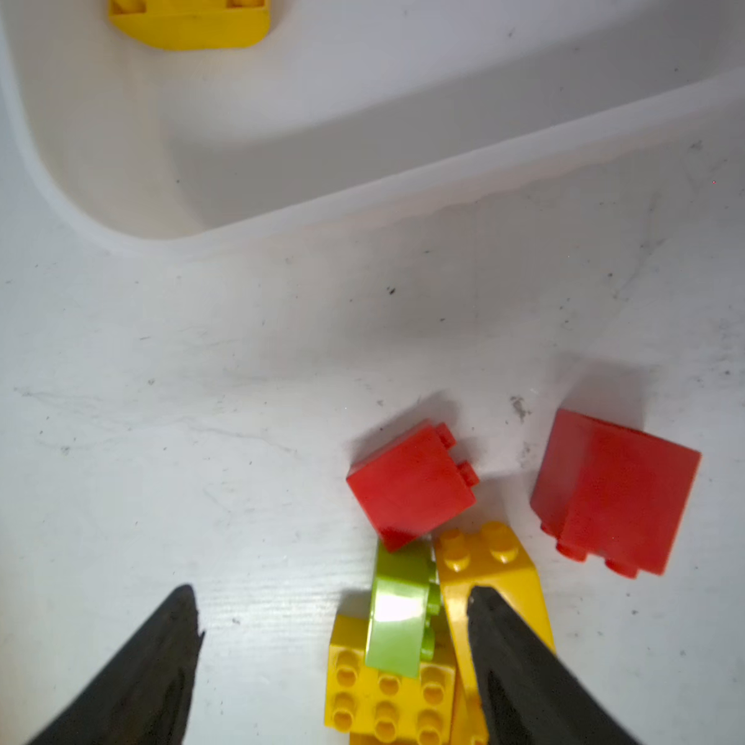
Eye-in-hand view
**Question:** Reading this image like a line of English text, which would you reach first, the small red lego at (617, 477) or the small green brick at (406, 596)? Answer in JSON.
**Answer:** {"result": "the small green brick"}

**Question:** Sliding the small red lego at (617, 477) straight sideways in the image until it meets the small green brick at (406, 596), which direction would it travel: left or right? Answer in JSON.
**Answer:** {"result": "left"}

